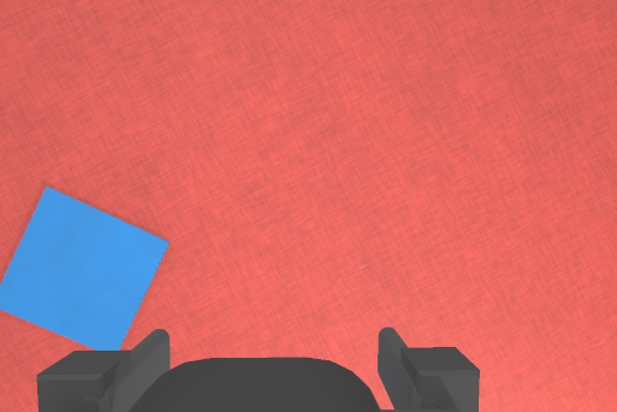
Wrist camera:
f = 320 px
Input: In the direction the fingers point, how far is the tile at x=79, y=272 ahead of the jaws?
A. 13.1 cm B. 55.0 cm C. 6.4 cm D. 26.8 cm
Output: A
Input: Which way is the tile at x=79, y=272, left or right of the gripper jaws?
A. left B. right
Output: A
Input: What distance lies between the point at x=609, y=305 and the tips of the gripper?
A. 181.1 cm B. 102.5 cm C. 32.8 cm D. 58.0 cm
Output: C
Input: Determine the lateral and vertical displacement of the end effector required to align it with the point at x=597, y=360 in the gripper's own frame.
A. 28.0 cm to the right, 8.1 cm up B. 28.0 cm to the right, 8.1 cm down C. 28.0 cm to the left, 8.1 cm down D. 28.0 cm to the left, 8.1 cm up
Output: B
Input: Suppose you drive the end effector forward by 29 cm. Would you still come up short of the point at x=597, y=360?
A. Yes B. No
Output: B
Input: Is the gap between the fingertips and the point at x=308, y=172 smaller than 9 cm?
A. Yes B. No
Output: B
